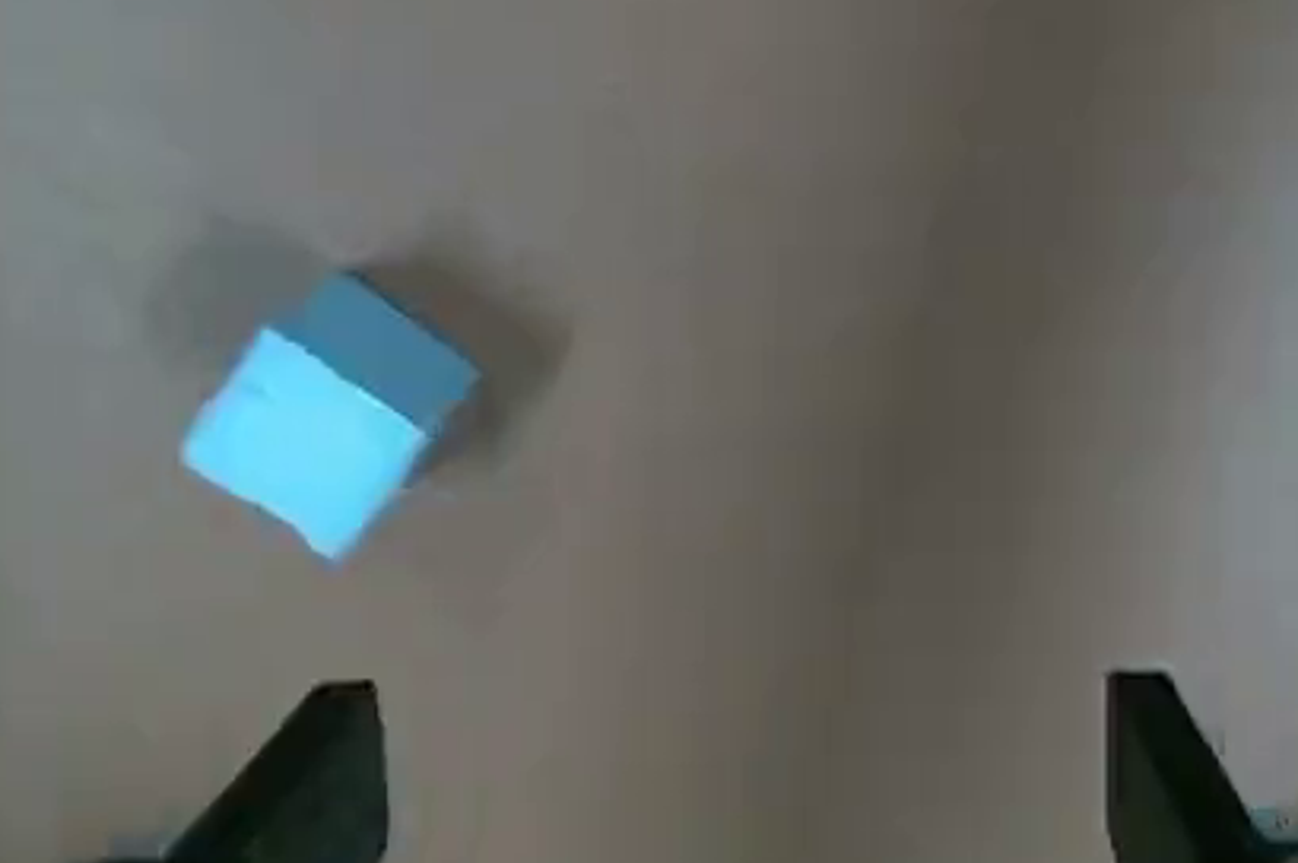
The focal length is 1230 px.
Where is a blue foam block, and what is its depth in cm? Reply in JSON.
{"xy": [344, 391], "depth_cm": 37.4}
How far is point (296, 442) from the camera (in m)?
0.376
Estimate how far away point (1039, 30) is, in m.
0.411
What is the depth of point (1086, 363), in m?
0.442
